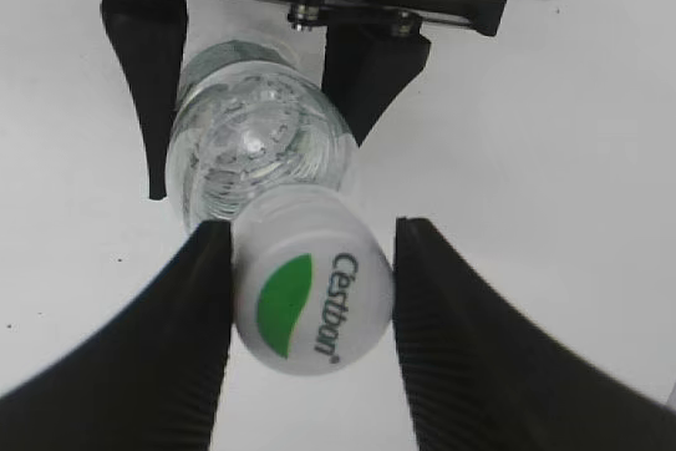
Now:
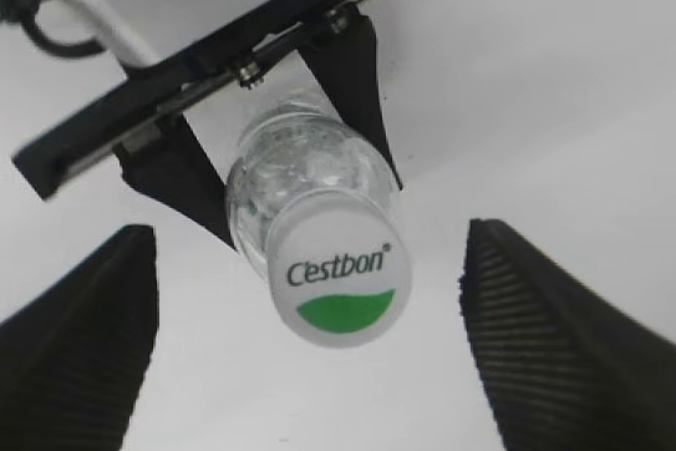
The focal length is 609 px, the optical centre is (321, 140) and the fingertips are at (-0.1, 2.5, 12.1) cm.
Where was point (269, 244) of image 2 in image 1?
[259, 218]
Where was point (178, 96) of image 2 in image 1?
out of view
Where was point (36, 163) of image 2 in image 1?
out of view
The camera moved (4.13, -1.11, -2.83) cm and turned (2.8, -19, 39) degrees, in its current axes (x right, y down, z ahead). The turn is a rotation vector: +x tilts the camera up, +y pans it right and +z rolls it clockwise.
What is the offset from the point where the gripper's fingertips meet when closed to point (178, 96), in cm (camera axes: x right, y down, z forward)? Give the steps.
Same point in image 1: out of view, so can't triangulate
Depth ≈ 22.2 cm
Right of the camera = (x − centre x) × depth / focal length = (178 − 321) × 22.2 / 609 = -5.2 cm
Down from the camera = (y − centre y) × depth / focal length = (96 − 140) × 22.2 / 609 = -1.6 cm
From the fingertips = (right, down, depth) − fingertips = (-5.2, -1.6, 22.2) − (-0.1, 2.5, 12.1) = (-5.1, -4.1, 10.1) cm
Between the fingers? no
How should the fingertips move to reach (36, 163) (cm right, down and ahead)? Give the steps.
Same point in image 1: out of view, so can't triangulate
Depth ≈ 20.9 cm
Right of the camera = (x − centre x) × depth / focal length = (36 − 321) × 20.9 / 609 = -9.8 cm
Down from the camera = (y − centre y) × depth / focal length = (163 − 140) × 20.9 / 609 = 0.8 cm
From the fingertips = (right, down, depth) − fingertips = (-9.8, 0.8, 20.9) − (-0.1, 2.5, 12.1) = (-9.7, -1.7, 8.8) cm
Between the fingers? no
